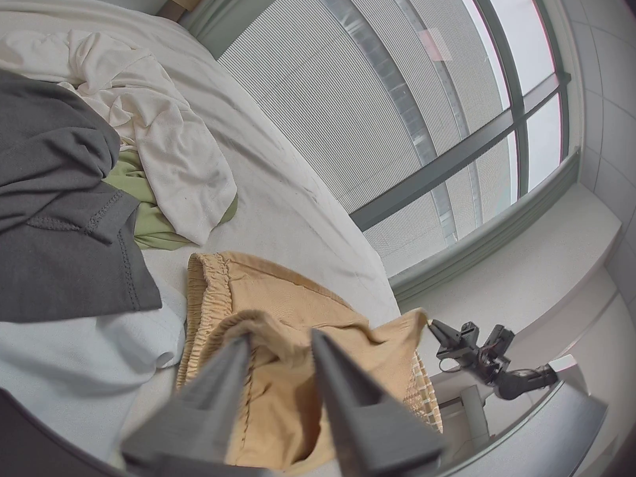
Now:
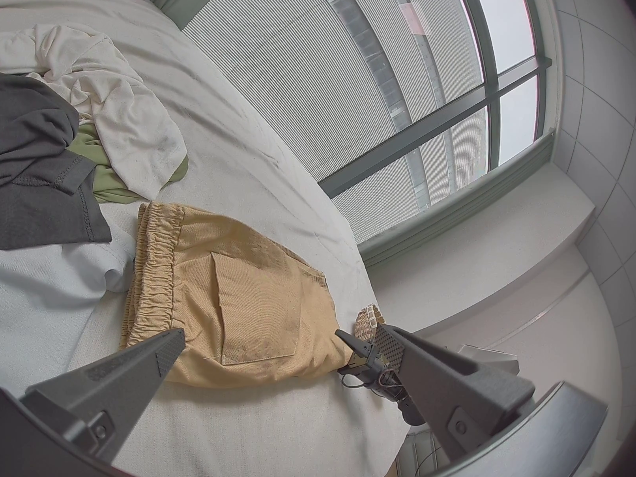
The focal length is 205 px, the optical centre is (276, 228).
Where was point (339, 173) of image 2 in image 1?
[368, 206]
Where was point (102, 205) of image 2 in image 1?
[146, 253]
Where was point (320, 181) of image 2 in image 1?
[351, 214]
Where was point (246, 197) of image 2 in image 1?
[294, 237]
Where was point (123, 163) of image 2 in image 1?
[171, 201]
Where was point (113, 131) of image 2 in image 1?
[159, 161]
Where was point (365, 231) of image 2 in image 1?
[394, 265]
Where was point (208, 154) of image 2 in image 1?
[255, 189]
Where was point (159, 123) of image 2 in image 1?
[210, 155]
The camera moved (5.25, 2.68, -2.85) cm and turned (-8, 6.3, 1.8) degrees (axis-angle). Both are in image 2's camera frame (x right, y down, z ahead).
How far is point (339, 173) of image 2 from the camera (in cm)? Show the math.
Match in image 1: (368, 206)
Lens distortion: small
Without the rotation = (368, 206) rotated by (8, -6.3, -1.8) degrees = (343, 175)
Disparity in x = 343 - 339 = 4 px, too small to triangulate
Depth: about 144.7 cm
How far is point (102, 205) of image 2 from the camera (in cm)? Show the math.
Match in image 1: (146, 253)
Lens distortion: too large to triangulate
Depth: about 17.2 cm
